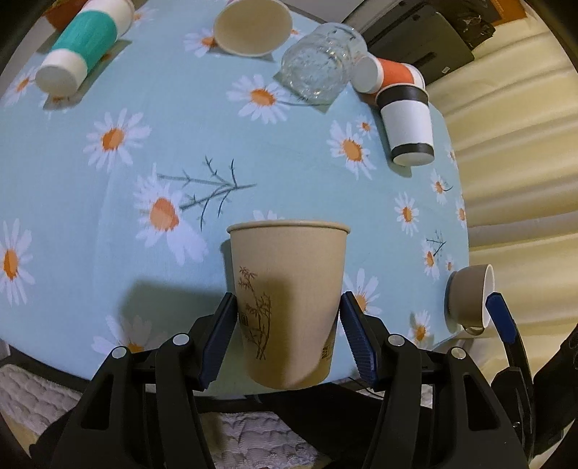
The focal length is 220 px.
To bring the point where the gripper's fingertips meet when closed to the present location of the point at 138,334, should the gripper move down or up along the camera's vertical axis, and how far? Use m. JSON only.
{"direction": "down", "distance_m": 0.026}

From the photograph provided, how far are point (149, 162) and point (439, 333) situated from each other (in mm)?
405

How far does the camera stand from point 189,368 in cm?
6.5

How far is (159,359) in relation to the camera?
61 mm

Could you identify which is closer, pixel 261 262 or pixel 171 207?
pixel 261 262

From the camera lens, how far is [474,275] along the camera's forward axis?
240 millimetres

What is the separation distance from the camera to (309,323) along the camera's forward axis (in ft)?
0.322

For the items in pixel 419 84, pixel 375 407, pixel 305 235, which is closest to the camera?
pixel 305 235

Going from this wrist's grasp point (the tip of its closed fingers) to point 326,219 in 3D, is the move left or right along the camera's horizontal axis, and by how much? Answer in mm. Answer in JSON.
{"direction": "right", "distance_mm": 31}

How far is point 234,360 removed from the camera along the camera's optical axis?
0.454 ft

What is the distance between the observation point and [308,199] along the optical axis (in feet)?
0.595

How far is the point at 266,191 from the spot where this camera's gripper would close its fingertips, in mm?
82

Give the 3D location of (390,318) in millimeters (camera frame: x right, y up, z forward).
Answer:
(108, -83, 213)

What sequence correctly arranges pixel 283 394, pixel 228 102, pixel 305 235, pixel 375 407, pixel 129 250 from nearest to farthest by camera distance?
pixel 305 235, pixel 129 250, pixel 228 102, pixel 375 407, pixel 283 394

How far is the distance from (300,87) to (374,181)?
12.7 cm

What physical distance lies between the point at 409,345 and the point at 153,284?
0.468 feet

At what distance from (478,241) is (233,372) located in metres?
0.920

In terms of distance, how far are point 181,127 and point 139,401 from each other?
6.71 inches

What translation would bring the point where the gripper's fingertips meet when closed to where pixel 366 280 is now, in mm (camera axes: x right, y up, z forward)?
(72, -2, 70)

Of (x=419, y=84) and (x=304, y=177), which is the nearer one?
(x=304, y=177)

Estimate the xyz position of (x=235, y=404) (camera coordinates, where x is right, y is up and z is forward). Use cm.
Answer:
(-13.2, -39.6, 42.4)

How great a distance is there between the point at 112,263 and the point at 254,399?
0.530 metres

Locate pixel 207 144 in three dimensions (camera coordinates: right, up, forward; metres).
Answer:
(-0.062, 0.073, 0.147)

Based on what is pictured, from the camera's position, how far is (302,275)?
0.096 m

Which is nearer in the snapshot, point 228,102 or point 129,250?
point 129,250

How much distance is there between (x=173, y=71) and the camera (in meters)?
0.135

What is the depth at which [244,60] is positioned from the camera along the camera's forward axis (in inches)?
6.65
